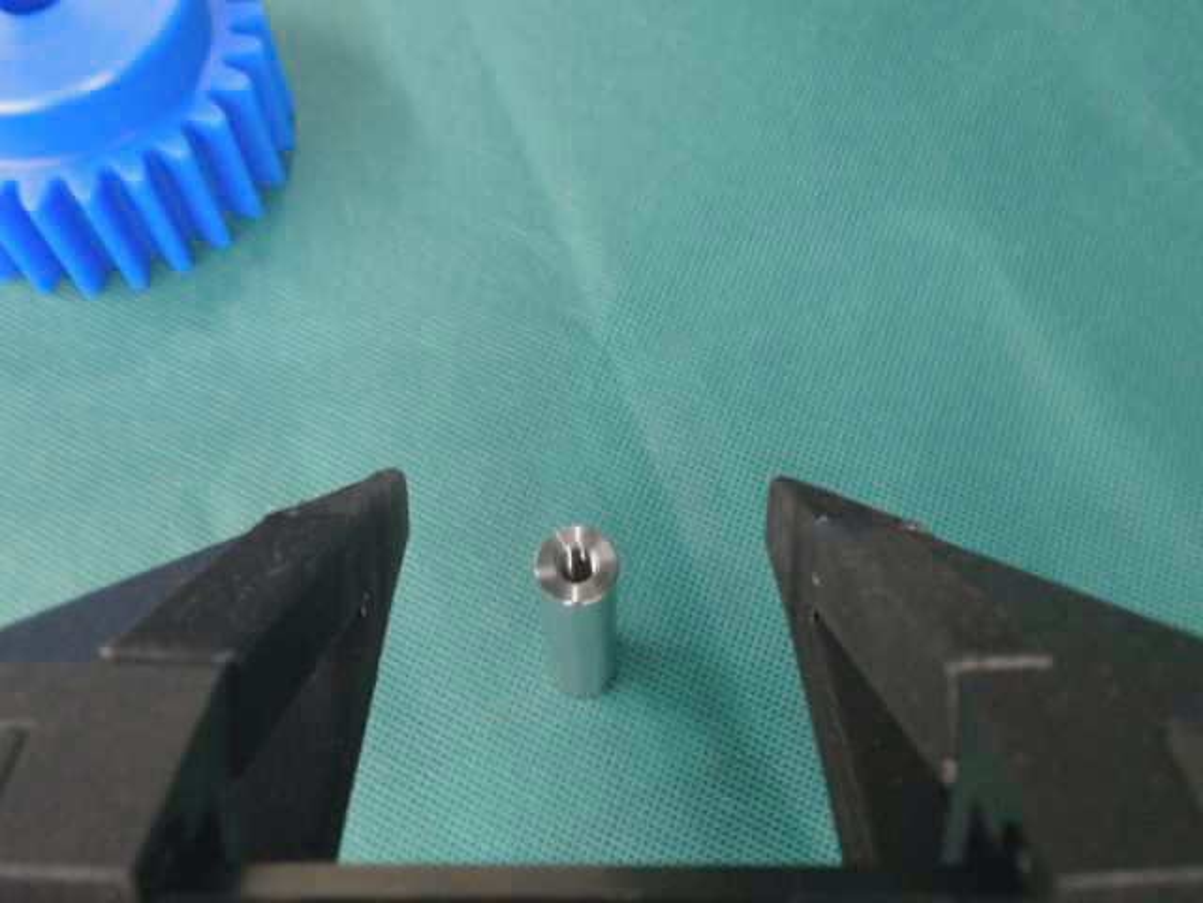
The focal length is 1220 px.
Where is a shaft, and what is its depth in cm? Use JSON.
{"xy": [579, 610], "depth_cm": 17.2}
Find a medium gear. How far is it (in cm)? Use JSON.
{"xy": [113, 132], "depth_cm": 22.5}
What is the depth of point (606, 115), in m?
0.270
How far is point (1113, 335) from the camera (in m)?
0.243
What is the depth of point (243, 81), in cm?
23.4
